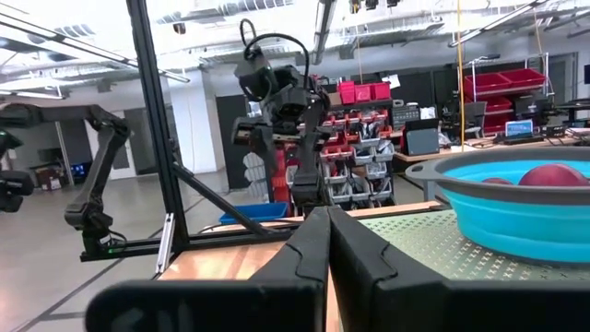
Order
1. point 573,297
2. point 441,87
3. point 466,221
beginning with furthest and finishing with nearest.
point 441,87
point 466,221
point 573,297

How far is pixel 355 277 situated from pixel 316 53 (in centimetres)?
519.6

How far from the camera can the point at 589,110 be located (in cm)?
343.1

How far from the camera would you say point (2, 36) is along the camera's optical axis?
3718 mm

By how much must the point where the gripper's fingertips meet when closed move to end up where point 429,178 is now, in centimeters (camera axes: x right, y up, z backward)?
(12.0, 0.8, -18.2)

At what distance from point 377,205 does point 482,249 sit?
2271 mm

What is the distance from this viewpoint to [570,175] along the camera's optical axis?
0.235 metres

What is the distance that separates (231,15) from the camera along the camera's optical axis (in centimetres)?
375.7

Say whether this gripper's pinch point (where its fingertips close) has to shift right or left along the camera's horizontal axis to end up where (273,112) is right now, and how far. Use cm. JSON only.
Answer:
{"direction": "left", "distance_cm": 5.2}

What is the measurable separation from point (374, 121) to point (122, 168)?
495.0cm

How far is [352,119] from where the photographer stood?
7.769 ft

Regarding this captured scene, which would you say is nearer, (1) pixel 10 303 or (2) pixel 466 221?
(2) pixel 466 221

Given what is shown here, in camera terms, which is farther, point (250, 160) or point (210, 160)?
point (210, 160)

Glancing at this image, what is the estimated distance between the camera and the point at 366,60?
5045 mm

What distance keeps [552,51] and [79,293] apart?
7.083 metres

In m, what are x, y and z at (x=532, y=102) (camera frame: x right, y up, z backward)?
(2.782, 0.765, -3.461)

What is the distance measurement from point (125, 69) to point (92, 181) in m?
5.233

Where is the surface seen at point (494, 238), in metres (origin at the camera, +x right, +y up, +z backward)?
(0.182, -0.065, -0.270)

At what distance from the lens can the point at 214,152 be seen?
5.405 meters

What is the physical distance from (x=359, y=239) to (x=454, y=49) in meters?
5.840

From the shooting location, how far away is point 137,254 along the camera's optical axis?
0.805 metres

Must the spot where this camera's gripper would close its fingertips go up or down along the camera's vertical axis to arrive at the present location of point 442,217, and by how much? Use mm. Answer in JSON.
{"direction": "down", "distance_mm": 48}

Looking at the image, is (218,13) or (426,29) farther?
(426,29)

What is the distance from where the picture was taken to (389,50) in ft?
16.425

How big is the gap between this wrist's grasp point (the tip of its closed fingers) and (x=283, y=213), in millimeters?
2428

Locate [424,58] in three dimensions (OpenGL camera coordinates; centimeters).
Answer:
(215.7, 183.2, -495.8)

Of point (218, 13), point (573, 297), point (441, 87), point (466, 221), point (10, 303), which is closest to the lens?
point (573, 297)
